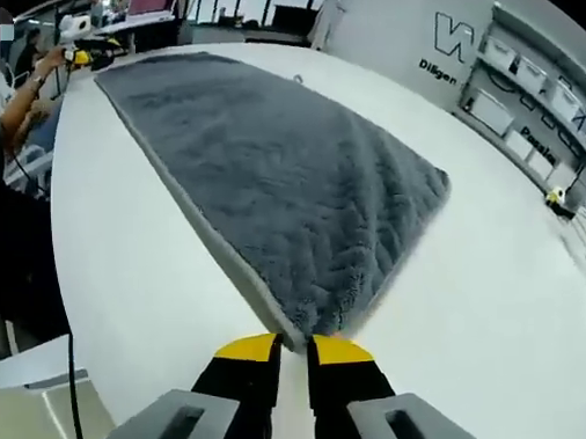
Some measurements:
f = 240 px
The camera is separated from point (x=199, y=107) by 28.7 cm.
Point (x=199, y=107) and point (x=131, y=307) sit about 27.0 cm from each other.
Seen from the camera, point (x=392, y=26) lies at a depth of 188.6 cm.
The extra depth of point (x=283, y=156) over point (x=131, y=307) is 12.5 cm.
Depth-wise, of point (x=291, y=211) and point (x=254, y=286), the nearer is point (x=254, y=286).
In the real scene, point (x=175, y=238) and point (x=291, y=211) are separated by 8.7 cm, point to point.
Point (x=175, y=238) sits 14.9 cm from the camera.
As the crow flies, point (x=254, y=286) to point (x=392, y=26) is 298.8 cm.
